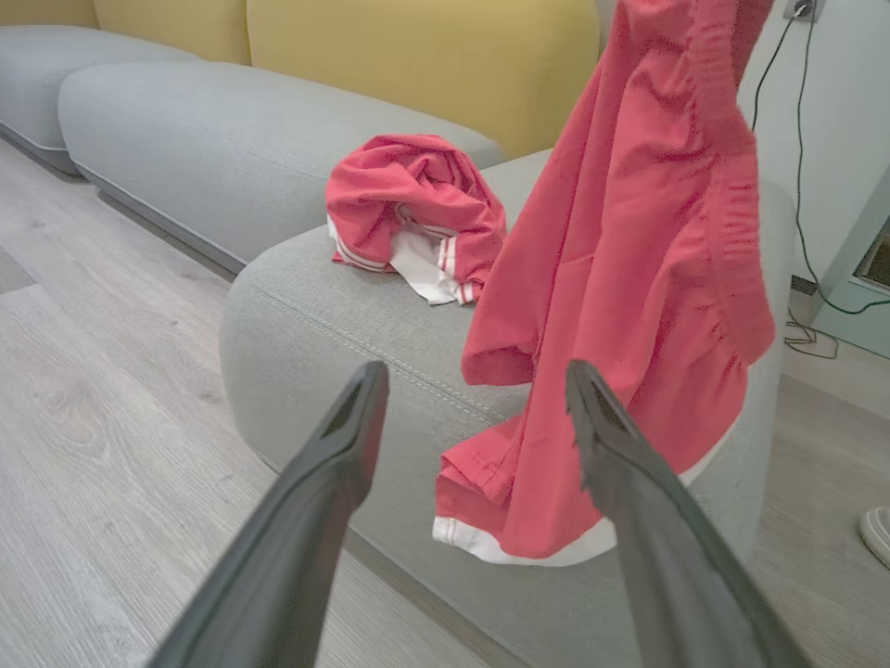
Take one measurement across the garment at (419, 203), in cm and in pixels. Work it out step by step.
Physical size ~ 13.6 cm
Endpoints: (389, 271), (447, 142)
Apparent size = sqrt((447 - 389)**2 + (271 - 142)**2) = 141 px
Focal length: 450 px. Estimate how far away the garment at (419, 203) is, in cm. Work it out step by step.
Distance from the camera = focal length * physical size / apparent size = 450 * 13.6 / 141 = 43.4 cm
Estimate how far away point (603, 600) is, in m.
0.340
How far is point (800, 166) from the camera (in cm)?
124.1
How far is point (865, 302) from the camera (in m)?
1.225
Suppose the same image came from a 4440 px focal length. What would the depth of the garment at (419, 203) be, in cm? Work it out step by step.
Distance from the camera = focal length * physical size / apparent size = 4440 * 13.6 / 141 = 428.3 cm
